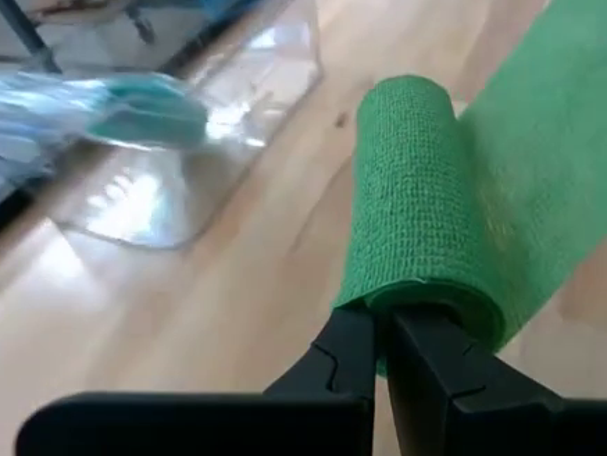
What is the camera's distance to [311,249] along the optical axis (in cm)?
27.1

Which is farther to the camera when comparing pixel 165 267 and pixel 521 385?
pixel 165 267

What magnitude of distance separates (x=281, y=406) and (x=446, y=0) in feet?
1.627

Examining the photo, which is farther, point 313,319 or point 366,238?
point 313,319

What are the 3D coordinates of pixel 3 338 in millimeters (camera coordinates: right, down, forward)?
(-182, 67, 283)

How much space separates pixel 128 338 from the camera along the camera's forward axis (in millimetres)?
260

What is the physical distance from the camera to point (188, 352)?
245 mm

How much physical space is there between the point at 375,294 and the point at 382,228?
0.063 ft

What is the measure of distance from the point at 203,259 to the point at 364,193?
0.185 meters

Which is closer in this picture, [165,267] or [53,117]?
[53,117]

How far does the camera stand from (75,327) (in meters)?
0.275

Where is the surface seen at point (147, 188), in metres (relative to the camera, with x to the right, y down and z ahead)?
(-0.117, -0.030, 0.348)

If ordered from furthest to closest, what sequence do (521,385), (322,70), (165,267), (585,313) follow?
(322,70) > (165,267) > (585,313) > (521,385)

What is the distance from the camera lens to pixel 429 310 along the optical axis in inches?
3.57

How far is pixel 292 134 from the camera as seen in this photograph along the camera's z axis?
35.3 centimetres

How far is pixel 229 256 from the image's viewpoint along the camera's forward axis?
28.3cm

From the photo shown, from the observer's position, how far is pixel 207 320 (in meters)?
0.255

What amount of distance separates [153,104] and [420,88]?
0.561ft

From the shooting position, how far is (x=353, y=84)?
14.98 inches

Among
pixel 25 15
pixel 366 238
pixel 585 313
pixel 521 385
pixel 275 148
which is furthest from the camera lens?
pixel 25 15

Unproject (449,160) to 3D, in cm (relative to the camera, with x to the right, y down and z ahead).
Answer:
(4.1, -1.9, 12.4)

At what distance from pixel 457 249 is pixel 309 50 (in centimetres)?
38.1

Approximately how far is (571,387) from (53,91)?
282mm
